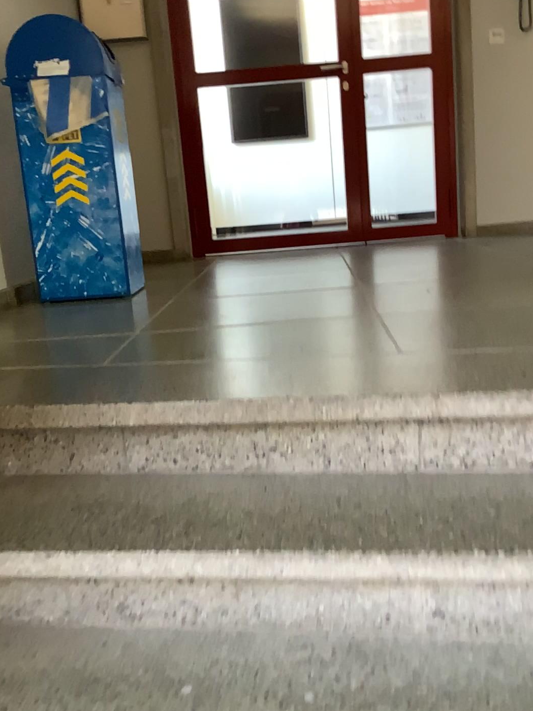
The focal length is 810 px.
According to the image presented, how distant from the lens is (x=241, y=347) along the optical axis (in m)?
2.04

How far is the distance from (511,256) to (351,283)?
2.83 feet

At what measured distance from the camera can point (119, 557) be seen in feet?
4.43

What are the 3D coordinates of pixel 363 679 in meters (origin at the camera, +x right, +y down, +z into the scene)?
(0.14, 0.48, 1.20)

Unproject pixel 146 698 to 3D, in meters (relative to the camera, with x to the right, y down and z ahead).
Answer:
(-0.18, 0.51, 1.21)

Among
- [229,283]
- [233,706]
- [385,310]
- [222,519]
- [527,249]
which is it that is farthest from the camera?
[527,249]

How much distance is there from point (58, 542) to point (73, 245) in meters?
1.98

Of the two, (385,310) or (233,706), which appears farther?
(385,310)

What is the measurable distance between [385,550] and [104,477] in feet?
2.17

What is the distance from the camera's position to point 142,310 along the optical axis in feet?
9.42

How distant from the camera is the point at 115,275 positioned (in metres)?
3.23

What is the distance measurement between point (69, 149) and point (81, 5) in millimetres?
2084

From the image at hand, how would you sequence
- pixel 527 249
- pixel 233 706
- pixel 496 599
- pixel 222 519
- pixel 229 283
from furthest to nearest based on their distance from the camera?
pixel 527 249 → pixel 229 283 → pixel 222 519 → pixel 496 599 → pixel 233 706

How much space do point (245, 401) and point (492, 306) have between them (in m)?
1.01

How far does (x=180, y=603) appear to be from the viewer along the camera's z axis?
1407mm

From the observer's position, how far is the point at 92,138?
315 centimetres

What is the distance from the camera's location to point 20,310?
309 centimetres

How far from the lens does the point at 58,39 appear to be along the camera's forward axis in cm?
310

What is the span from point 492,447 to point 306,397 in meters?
0.36

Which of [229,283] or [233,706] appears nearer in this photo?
[233,706]

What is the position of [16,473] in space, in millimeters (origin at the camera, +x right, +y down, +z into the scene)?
(-526, 249, 1727)

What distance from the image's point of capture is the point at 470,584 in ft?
4.11

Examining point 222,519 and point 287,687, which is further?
point 222,519
